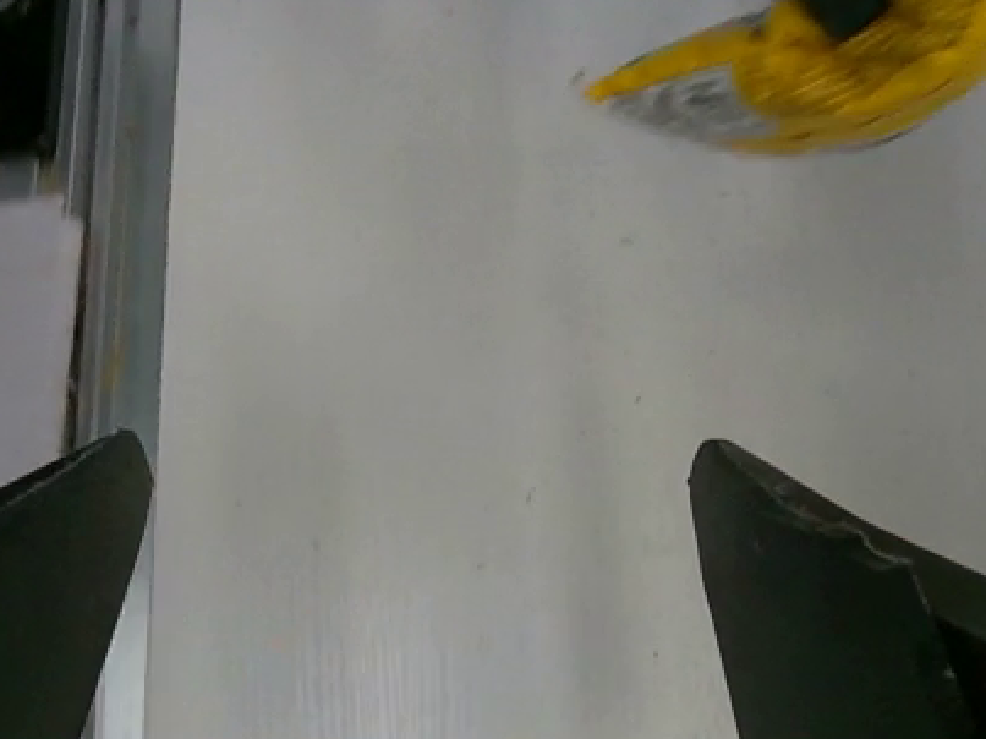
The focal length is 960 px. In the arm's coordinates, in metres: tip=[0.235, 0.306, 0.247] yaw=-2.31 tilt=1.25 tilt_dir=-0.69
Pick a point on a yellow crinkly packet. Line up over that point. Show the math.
Yellow crinkly packet: at (874, 77)
Going straight down, the gripper lands at: (527, 608)
Gap right in the picture ≈ 0.079 m
Gap up in the picture ≈ 0.068 m
Picture right, in the arm's axes = (cos(yaw), sin(yaw)) = (cos(-2.31), sin(-2.31)) = (-0.674, -0.739)
Picture up, in the arm's axes = (-sin(yaw), cos(yaw)) = (0.739, -0.674)
Move = gap right × picture right + gap up × picture up = 0.079 × (-0.674, -0.739) + 0.068 × (0.739, -0.674) = (-0.003, -0.104) m
Goal = tip + move = (0.235, 0.306) + (-0.003, -0.104) = (0.232, 0.202) m
Distance to move = √((-0.003)² + (-0.104)²) = 0.104 m
Lined up to begin with (within 0.02 m)? 0.104 ≥ 0.02, so no
